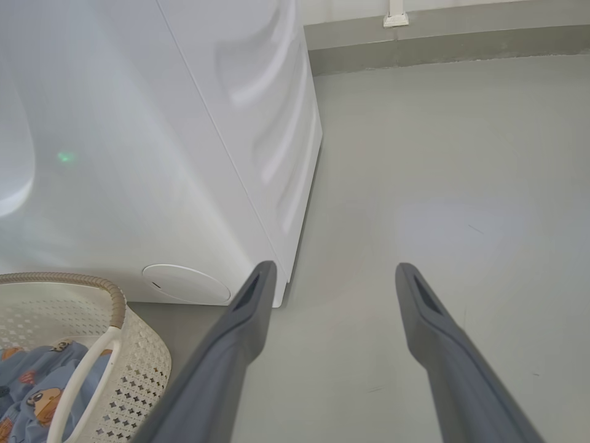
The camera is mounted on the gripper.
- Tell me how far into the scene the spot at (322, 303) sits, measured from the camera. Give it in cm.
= 41.4
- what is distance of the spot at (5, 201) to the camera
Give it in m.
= 0.331
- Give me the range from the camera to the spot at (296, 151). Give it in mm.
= 475
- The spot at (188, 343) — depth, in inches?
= 16.5
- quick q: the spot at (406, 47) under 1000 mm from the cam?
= yes
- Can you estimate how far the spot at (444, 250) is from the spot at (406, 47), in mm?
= 632
